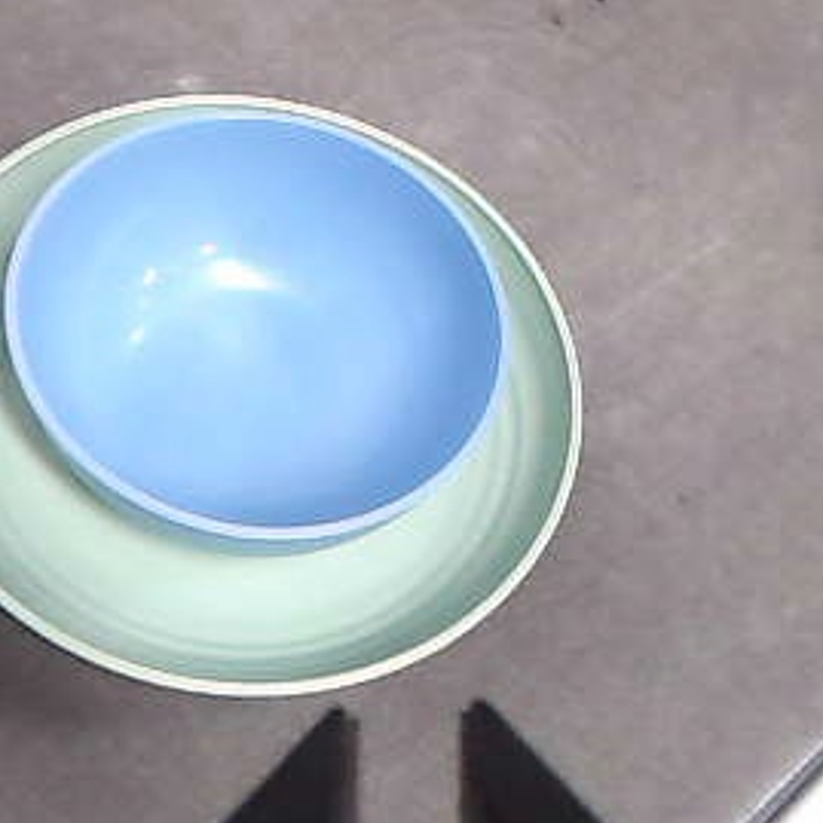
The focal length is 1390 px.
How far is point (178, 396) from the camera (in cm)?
41.3
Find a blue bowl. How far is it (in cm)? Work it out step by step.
Location: (255, 313)
Edge pixels: (7, 327), (503, 327)
Apparent size = 503 − 7 = 496 px
Physical size ≈ 14.1 cm
Depth = focal length × physical size ÷ apparent size = 1390 × 14.1 ÷ 496 = 39.5 cm
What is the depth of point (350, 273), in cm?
43.3
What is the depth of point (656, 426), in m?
0.455
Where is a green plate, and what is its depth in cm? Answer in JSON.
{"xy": [166, 610], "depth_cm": 38.1}
